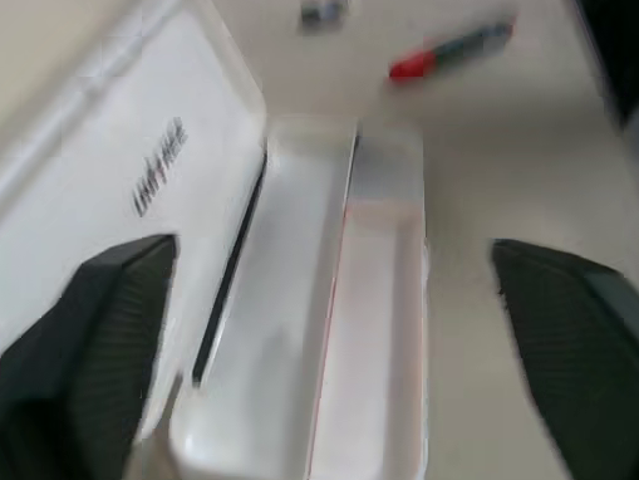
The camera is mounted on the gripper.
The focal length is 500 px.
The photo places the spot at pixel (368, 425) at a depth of 185 mm.
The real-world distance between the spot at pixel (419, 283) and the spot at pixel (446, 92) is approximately 161 mm.
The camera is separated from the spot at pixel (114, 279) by 72 mm.
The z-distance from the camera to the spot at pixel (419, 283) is 219 mm.
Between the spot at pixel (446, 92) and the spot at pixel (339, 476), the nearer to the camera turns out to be the spot at pixel (339, 476).
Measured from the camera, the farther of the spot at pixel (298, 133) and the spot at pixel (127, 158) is the spot at pixel (298, 133).
